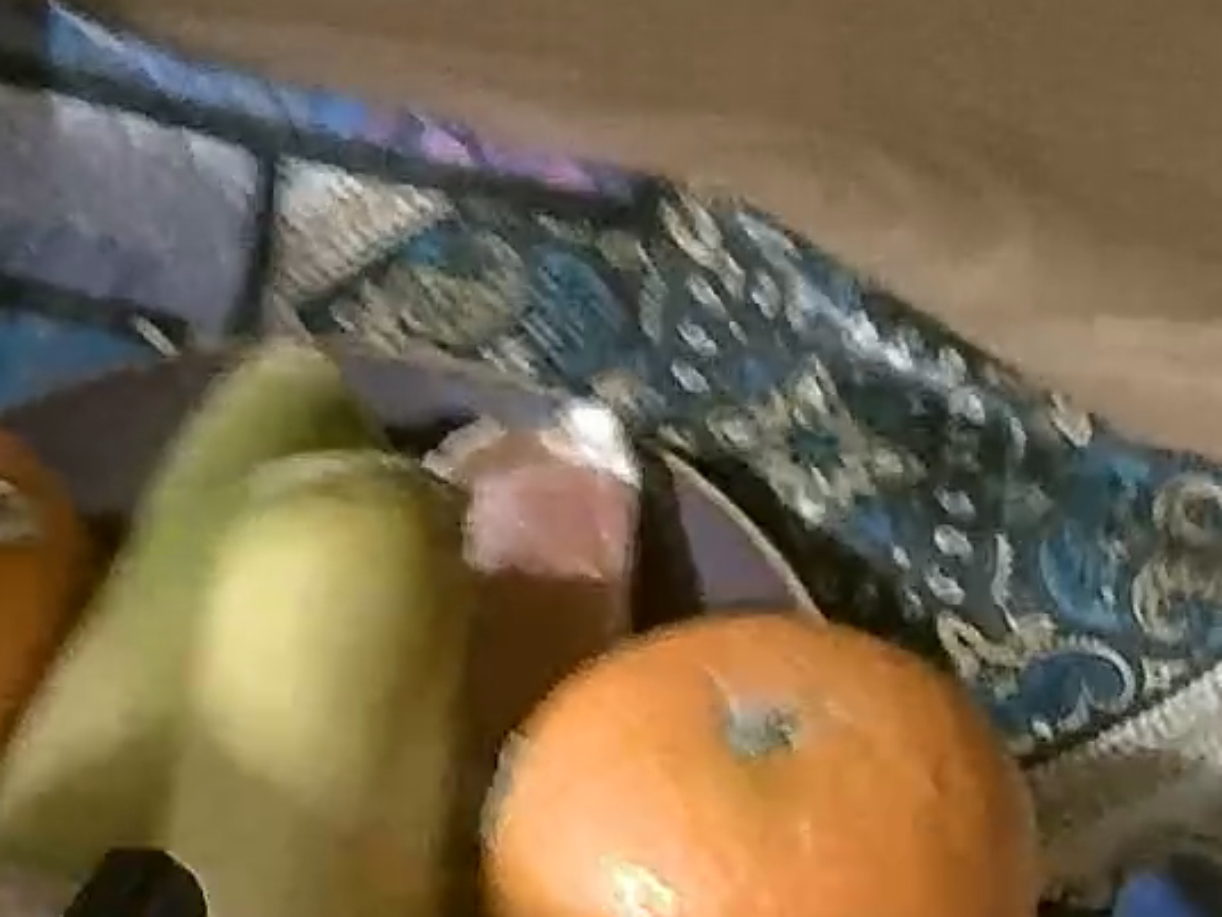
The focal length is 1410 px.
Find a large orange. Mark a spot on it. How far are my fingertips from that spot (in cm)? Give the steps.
Where the fingertips would meet: pixel (663, 907), depth ≈ 12.9 cm
Large orange: pixel (762, 836), depth ≈ 14.3 cm
Ahead = object depth - fingertip depth = 14.3 - 12.9 = 1.4 cm
Right of the fingertips ≈ 1.0 cm
Down from the fingertips ≈ -0.4 cm
Distance = √(ahead² + right² + down²) = √(1.4² + 1.0² + (-0.4)²) = 1.8 cm
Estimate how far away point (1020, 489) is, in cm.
24.7
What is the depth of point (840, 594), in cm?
26.0
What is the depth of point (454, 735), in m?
0.171
